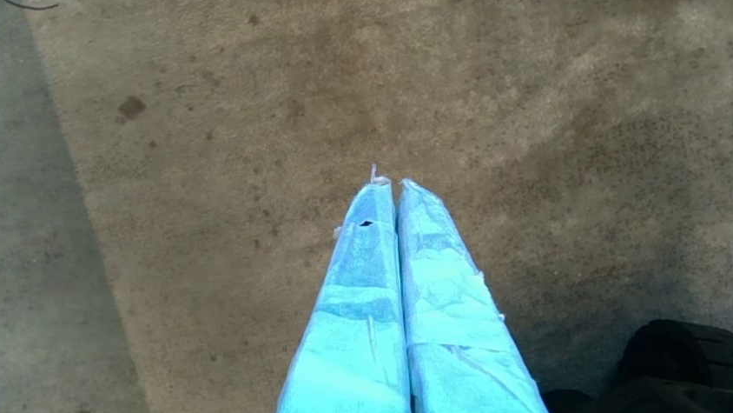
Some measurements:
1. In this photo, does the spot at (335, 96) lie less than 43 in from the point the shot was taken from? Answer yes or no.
Yes.
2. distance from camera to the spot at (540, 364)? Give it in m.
About 0.576 m.
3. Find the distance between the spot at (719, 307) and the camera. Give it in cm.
About 57.1 cm.
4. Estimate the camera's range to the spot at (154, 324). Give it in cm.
About 55.1 cm.
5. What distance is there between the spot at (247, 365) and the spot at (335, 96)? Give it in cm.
About 28.4 cm.
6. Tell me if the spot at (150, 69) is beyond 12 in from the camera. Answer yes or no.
Yes.
